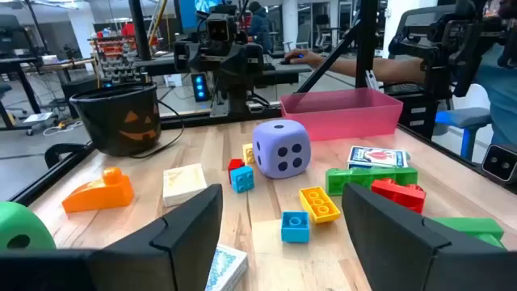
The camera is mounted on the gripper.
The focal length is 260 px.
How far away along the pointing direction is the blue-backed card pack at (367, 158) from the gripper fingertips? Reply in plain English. The forward offset of the blue-backed card pack at (367, 158) from the gripper's fingertips along the approach axis is 0.308 metres.
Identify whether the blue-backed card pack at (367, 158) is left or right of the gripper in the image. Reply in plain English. Relative to the gripper, the blue-backed card pack at (367, 158) is on the right.
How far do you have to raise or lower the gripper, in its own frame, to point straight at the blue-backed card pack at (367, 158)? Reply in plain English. The up/down move of the end effector in its own frame that lines it up with the blue-backed card pack at (367, 158) is 0.109 metres down.
